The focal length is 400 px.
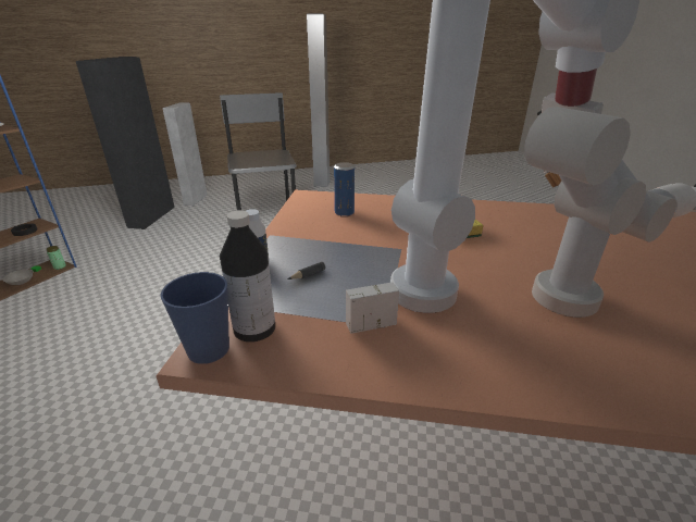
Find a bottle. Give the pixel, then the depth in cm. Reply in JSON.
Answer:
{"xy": [247, 281], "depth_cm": 57.8}

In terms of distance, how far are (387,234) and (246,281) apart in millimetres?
472

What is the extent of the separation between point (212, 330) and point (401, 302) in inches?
12.73

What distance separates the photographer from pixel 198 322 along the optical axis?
1.784 feet

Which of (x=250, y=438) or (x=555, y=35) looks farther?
(x=250, y=438)

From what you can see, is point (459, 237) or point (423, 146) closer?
point (423, 146)

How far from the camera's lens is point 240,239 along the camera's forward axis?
56.2cm

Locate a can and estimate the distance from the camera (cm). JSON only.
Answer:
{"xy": [344, 189], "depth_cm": 101.5}

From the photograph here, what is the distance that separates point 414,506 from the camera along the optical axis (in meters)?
1.19

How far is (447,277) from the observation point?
73.5 centimetres

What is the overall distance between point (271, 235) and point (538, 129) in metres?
0.62

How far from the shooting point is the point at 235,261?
0.56 m

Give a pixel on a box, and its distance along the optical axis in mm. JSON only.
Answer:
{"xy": [371, 307], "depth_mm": 637}

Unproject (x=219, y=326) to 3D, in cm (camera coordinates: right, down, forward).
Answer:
(-18.5, 9.5, 57.1)

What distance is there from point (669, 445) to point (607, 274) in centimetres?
39.7

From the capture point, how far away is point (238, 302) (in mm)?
598

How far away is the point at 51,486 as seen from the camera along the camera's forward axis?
124.1cm

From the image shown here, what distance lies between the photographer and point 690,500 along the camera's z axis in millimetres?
1209

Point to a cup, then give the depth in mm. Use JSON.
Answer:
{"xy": [199, 320], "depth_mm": 542}

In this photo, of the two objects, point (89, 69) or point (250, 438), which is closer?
point (250, 438)

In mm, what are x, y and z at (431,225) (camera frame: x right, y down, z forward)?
(128, -54, 610)
